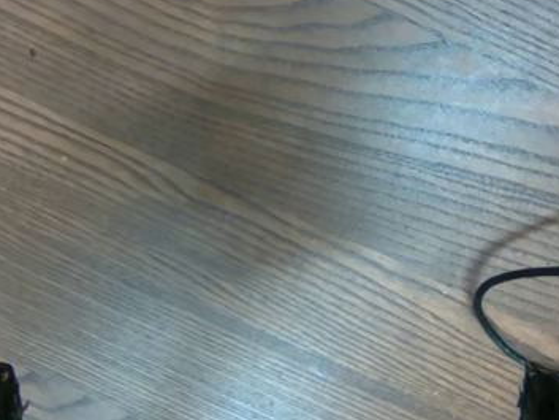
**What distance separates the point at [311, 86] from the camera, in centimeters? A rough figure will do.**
28

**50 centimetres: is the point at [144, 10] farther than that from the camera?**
no

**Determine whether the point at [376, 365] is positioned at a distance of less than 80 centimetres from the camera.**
yes

